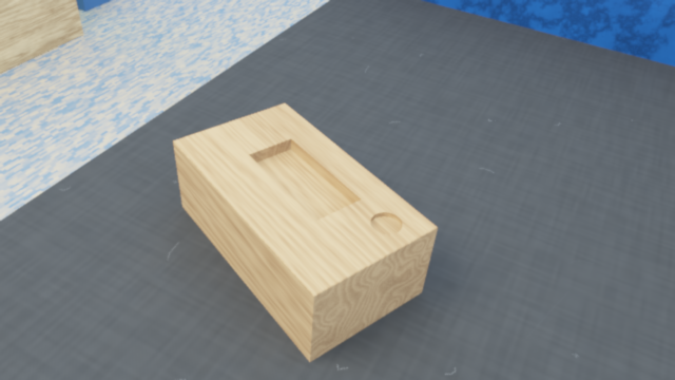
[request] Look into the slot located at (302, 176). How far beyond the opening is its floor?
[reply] 10 mm
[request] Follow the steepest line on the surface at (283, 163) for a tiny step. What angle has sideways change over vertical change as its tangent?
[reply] 90 deg
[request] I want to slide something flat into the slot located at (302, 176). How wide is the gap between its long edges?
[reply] 38 mm
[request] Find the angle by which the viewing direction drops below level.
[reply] 40 deg
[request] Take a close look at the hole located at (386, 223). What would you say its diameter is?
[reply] 21 mm
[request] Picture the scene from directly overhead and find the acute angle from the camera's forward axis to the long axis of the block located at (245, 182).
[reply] 41 deg
